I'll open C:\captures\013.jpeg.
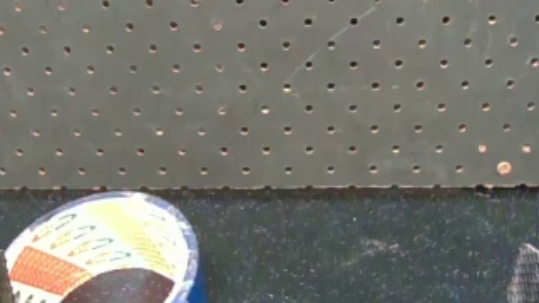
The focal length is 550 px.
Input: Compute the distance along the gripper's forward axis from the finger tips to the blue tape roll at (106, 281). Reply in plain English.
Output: Looks like 4.9in.
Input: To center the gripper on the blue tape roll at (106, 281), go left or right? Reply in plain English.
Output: For the blue tape roll at (106, 281), it's left.
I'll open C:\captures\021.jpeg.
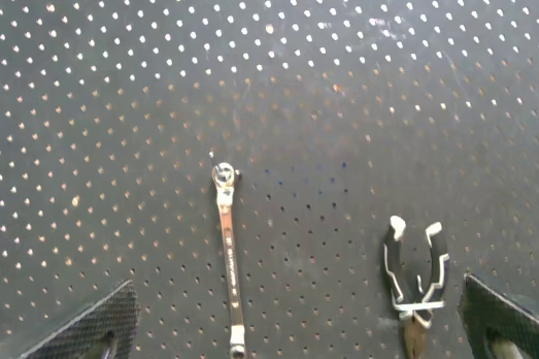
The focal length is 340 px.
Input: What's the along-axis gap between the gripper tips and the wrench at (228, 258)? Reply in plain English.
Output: Approximately 7.2in.
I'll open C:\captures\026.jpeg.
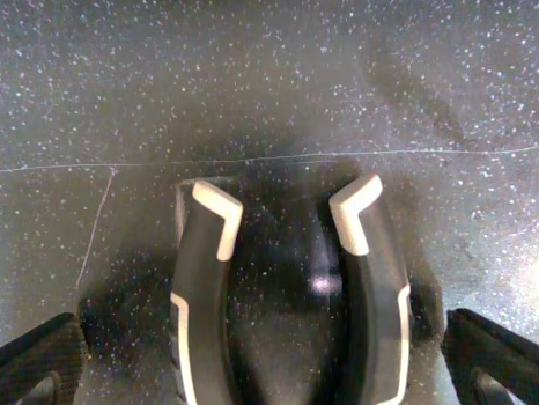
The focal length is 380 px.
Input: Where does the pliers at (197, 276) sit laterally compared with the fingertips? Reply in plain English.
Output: 0.5in left, more or less.
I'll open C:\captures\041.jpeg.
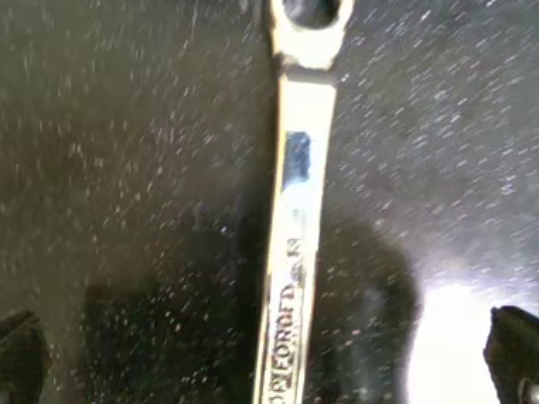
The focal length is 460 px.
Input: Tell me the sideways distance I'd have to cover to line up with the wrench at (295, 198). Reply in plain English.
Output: Looks like 0.3in right.
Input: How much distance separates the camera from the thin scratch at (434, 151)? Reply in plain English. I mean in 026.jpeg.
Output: It's about 3.8in away.
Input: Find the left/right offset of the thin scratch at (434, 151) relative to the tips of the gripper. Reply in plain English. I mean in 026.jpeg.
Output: Maybe 1.8in right.
